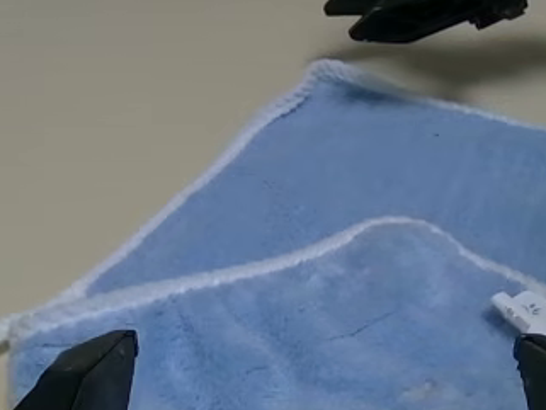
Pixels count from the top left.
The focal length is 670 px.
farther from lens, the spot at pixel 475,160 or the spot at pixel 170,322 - the spot at pixel 475,160
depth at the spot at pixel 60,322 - 20.8 cm
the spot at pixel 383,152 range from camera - 35.1 cm
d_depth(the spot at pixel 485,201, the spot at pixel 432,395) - 10.6 cm
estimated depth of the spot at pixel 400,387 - 21.3 cm
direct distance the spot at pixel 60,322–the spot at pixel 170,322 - 3.9 cm
